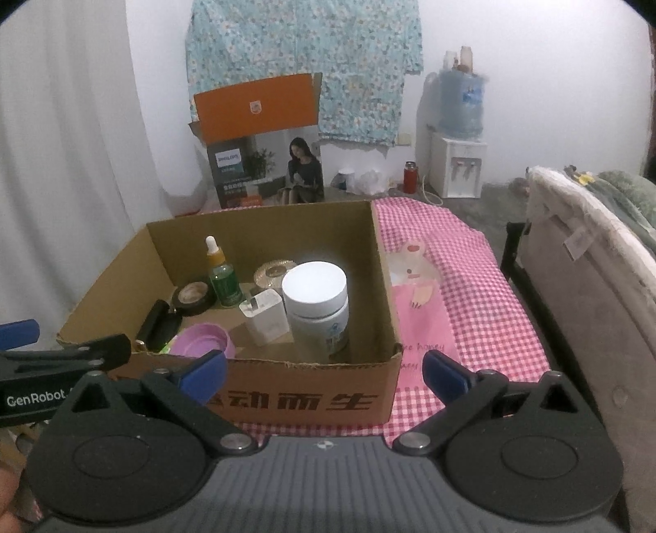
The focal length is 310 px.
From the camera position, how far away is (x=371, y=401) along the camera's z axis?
8.04 inches

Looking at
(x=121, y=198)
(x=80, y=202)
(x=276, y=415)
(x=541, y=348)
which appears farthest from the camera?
(x=121, y=198)

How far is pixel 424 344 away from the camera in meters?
0.30

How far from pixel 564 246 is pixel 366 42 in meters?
1.39

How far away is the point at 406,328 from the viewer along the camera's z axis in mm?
317

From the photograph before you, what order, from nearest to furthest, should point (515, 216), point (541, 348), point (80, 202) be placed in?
point (541, 348) < point (80, 202) < point (515, 216)

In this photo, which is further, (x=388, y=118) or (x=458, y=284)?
(x=388, y=118)

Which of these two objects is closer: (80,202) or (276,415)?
(276,415)

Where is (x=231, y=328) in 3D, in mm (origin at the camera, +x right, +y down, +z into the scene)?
(-110, 55, 336)

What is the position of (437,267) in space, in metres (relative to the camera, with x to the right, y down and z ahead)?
(0.141, -0.017, 0.380)

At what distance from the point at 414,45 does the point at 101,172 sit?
5.296 ft

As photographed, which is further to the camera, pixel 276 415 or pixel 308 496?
pixel 276 415

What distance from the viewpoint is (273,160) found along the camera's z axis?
3.409ft

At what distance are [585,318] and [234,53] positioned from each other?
1.80 metres

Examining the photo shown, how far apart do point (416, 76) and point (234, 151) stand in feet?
3.57

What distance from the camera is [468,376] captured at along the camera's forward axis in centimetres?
8.7

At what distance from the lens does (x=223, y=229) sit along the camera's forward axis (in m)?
0.36

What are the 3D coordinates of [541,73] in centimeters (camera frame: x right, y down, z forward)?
(127.2, -123.4, 117.4)

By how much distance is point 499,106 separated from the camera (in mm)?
1363

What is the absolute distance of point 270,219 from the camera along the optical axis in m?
0.35

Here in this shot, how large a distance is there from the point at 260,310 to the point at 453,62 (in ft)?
5.15

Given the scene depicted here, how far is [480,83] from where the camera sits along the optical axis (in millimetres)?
1155

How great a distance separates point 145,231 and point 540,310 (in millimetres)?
784
